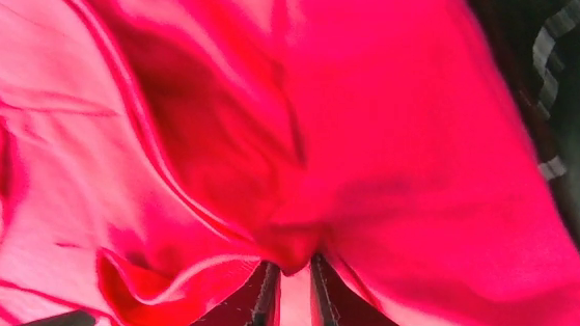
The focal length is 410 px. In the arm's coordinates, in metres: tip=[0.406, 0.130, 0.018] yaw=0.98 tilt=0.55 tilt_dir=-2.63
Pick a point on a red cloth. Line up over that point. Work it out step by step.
Red cloth: at (409, 141)
Where the gripper would land: (294, 260)
Offset right in the picture ≈ 0.033 m
Offset up in the picture ≈ 0.053 m
Picture right, in the arm's axes = (cos(yaw), sin(yaw)) = (cos(0.98), sin(0.98)) = (0.557, 0.830)
Picture up, in the arm's axes = (-sin(yaw), cos(yaw)) = (-0.830, 0.557)
Move = offset right · picture right + offset up · picture up = 0.033 · (0.557, 0.830) + 0.053 · (-0.830, 0.557) = (-0.026, 0.057) m
Goal = tip + move = (0.406, 0.130) + (-0.026, 0.057) = (0.380, 0.187) m
Length of the move = √((-0.026)² + 0.057²) = 0.063 m
Lined up already (within 0.02 m)? 0.063 ≥ 0.02, so no
